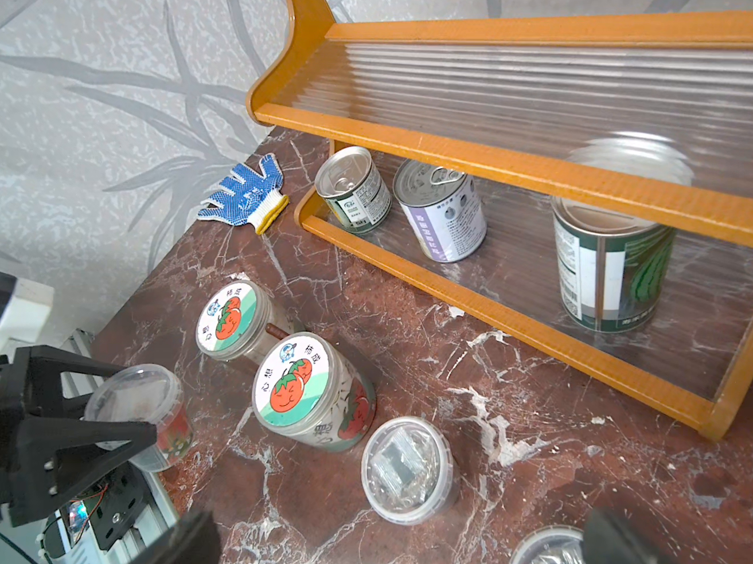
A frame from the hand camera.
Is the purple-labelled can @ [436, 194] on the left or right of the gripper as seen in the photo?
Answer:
Right
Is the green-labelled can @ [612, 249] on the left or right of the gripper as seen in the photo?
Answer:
Right
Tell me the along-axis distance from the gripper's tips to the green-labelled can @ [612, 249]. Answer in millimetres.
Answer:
Approx. 160 mm
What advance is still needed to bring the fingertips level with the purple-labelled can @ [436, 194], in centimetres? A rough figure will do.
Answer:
Approx. 30 cm
